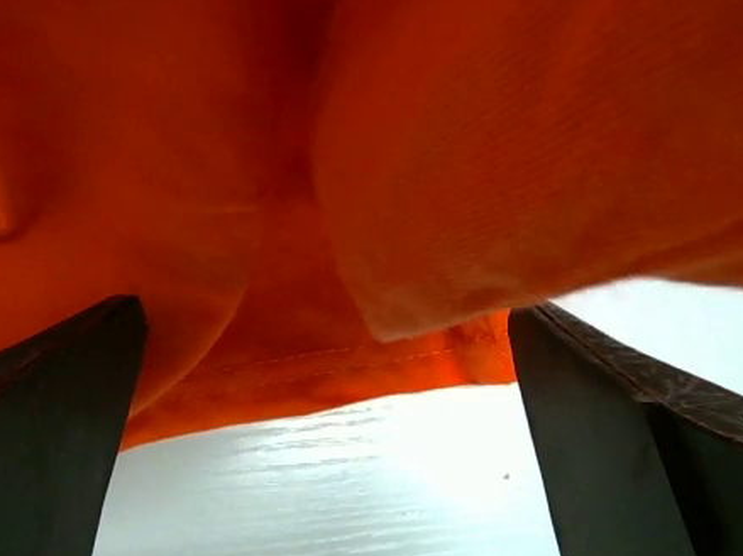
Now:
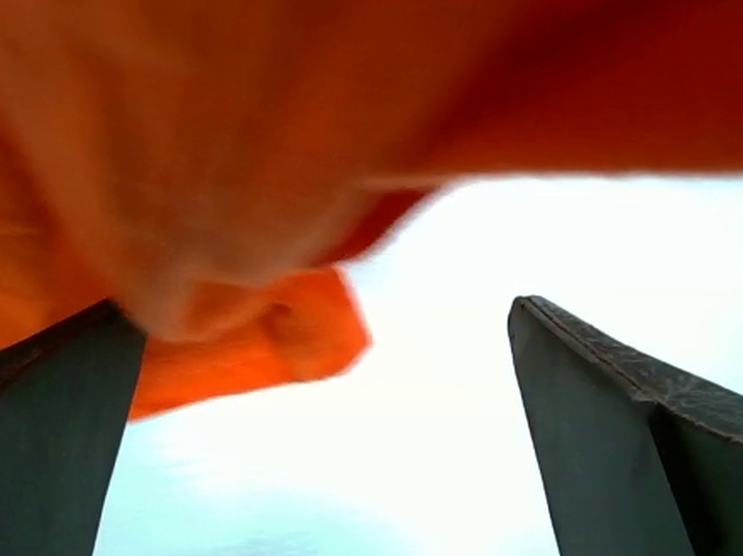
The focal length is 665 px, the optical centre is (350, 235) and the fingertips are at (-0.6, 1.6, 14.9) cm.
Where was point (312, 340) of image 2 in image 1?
[495, 344]
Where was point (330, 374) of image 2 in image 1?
[510, 378]
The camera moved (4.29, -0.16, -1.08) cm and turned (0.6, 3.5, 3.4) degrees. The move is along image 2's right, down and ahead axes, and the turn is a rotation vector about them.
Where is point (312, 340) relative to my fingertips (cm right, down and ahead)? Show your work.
Match in image 1: (495, 344)
Lens distortion: small
With the camera's turn undone = (495, 344) rotated by (-0.6, -3.5, -3.4) degrees = (460, 342)
Disparity in x = 460 - 312 = 148 px
Pixels from centre = 460 - 350 = 110 px
Depth = (focal length · move right - pixels from centre · move ahead) / disparity = (665 · 4.29 - 110 · (-1.08)) / 148 = (2852.85 - (-118.8)) / 148 = 2971.65 / 148 = 20.1 cm
Right of the camera = (x - centre x) · depth / focal length = (312 - 350) · 20.1 / 665 = -1.1 cm
Down from the camera = (y - centre y) · depth / focal length = (340 - 235) · 20.1 / 665 = 3.2 cm
From the fingertips = (right, down, depth) - fingertips = (-1.1, 3.2, 20.1) - (-0.6, 1.6, 14.9) = (-0.5, 1.6, 5.2) cm
If I closed now, would that point be between the fingertips? no
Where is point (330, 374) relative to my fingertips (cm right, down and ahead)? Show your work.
Match in image 1: (510, 378)
Lens distortion: small
With the camera's turn undone = (510, 378) rotated by (-0.6, -3.5, -3.4) degrees = (476, 375)
Disparity in x = 476 - 330 = 146 px
Pixels from centre = 476 - 350 = 126 px
Depth = (focal length · move right - pixels from centre · move ahead) / disparity = (665 · 4.29 - 126 · (-1.08)) / 146 = (2852.85 - (-136.08)) / 146 = 2988.93 / 146 = 20.5 cm
Right of the camera = (x - centre x) · depth / focal length = (330 - 350) · 20.5 / 665 = -0.6 cm
Down from the camera = (y - centre y) · depth / focal length = (374 - 235) · 20.5 / 665 = 4.3 cm
From the fingertips = (right, down, depth) - fingertips = (-0.6, 4.3, 20.5) - (-0.6, 1.6, 14.9) = (0.0, 2.7, 5.6) cm
If I closed now, would that point be between the fingertips? no
